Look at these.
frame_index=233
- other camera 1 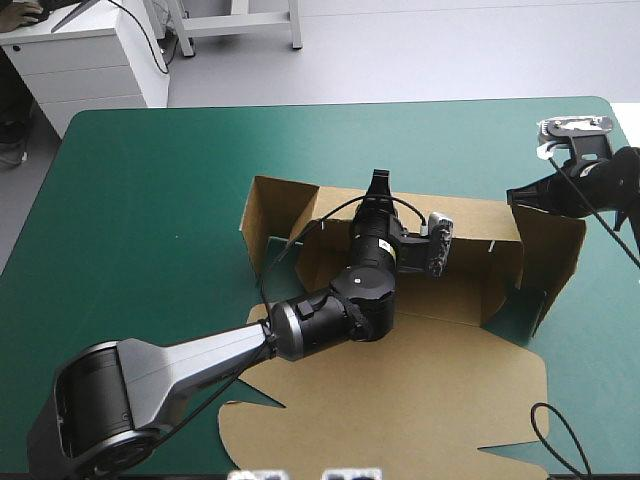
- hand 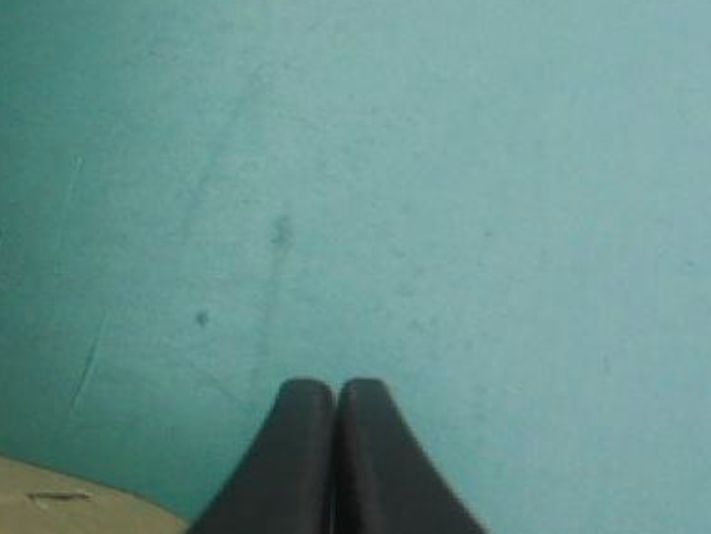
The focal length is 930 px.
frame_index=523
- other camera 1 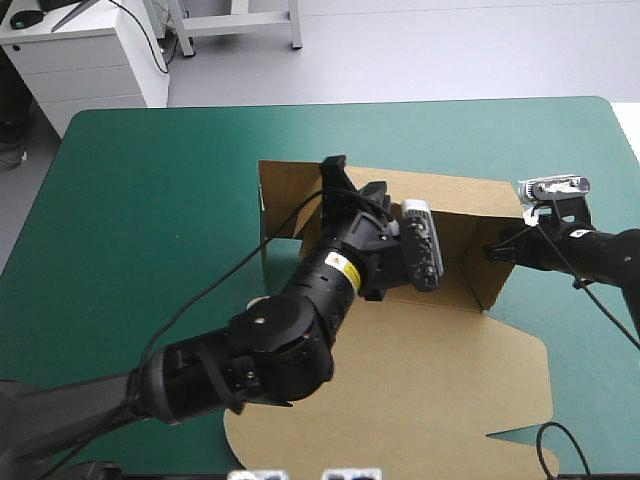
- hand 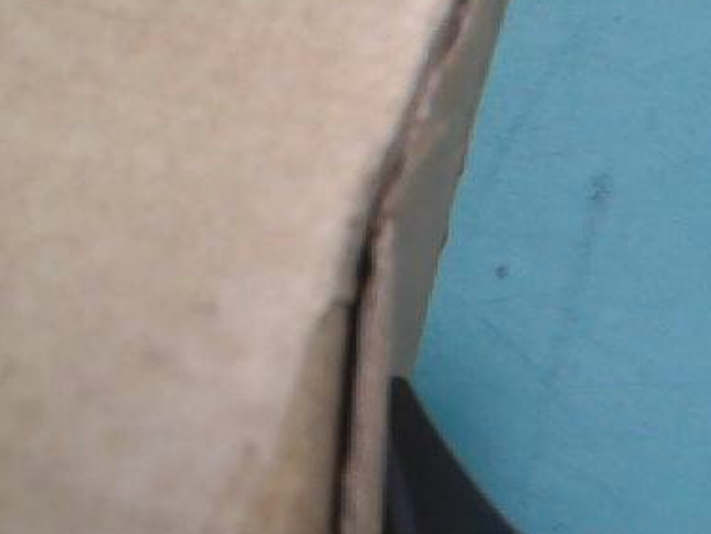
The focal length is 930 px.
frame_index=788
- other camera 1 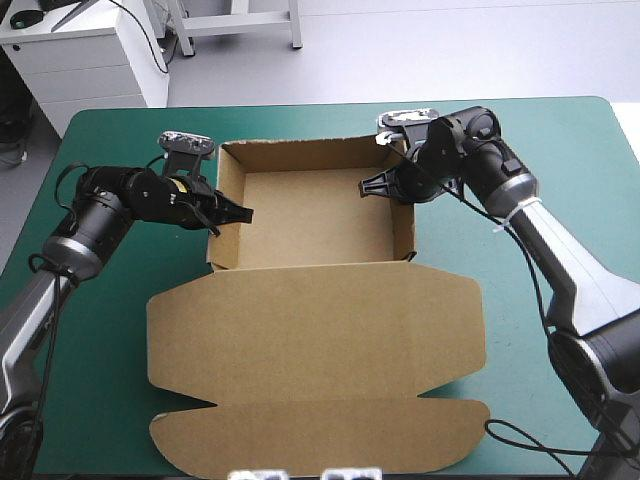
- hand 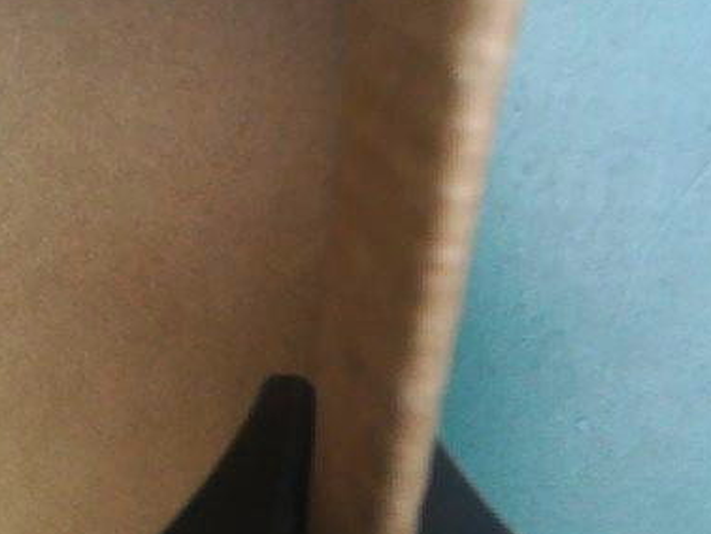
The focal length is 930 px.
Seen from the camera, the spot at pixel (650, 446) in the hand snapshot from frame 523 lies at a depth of 25.0 centimeters.
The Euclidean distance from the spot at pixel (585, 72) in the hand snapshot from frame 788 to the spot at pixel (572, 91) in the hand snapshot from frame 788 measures 0.7 centimeters.
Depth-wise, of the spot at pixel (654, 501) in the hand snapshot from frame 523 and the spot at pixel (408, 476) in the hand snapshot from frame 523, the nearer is the spot at pixel (408, 476) in the hand snapshot from frame 523.
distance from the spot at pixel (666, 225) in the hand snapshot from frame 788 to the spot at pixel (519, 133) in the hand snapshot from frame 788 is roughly 4.8 centimeters
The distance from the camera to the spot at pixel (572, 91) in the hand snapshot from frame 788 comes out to 26.8 centimeters.
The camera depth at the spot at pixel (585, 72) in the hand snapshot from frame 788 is 26.8 centimeters.
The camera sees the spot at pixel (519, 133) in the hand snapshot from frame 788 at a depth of 26.8 centimeters.
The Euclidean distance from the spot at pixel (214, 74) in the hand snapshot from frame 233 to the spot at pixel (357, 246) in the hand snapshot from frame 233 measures 7.7 centimeters.
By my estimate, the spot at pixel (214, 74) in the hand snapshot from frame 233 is 31.5 centimeters from the camera.
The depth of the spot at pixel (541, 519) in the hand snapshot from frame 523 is 24.7 centimeters.
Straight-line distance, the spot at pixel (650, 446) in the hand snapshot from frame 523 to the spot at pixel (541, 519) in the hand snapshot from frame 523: 3.4 centimeters.
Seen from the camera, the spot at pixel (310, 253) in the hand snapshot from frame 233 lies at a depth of 30.6 centimeters.
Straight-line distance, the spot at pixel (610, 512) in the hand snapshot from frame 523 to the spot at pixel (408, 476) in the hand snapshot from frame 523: 16.8 centimeters.
